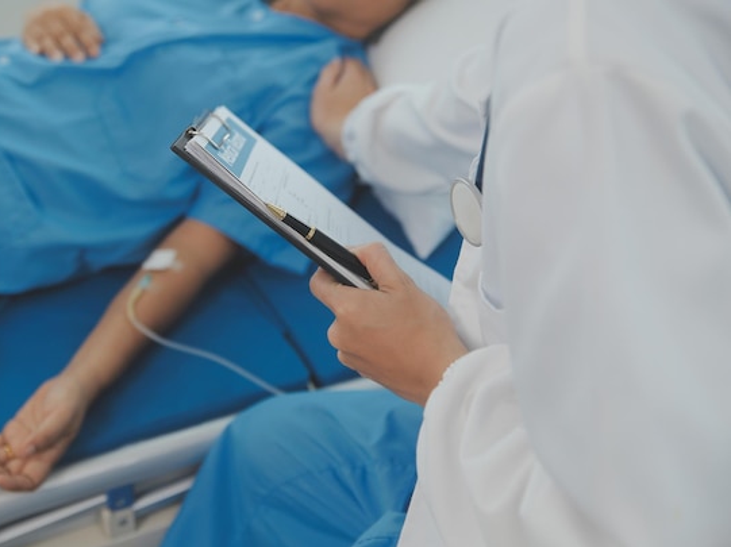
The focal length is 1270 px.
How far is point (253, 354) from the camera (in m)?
1.657
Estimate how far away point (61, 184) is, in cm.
168.5
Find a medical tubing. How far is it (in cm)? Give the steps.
Pixel: (185, 346)
Edge pixels: (126, 303), (277, 395)
Size in pixels = sqrt((277 - 126)^2 + (395 - 303)^2) = 177 px
Actual size: about 22.6 cm
Depth = focal length * actual size / size in pixels = 1270 * 22.6 / 177 = 162.2 cm
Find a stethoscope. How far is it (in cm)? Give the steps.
Pixel: (469, 200)
Edge pixels: (465, 239), (485, 126)
Size in pixels = sqrt((485 - 465)^2 + (239 - 126)^2) = 115 px
Actual size: about 9.8 cm
Depth = focal length * actual size / size in pixels = 1270 * 9.8 / 115 = 108.2 cm
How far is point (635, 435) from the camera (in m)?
0.925
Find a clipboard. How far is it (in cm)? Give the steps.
Pixel: (227, 172)
Edge pixels: (195, 123), (362, 288)
Size in pixels = sqrt((362 - 195)^2 + (288 - 123)^2) = 235 px
Actual size: about 21.6 cm
Depth = focal length * actual size / size in pixels = 1270 * 21.6 / 235 = 116.7 cm
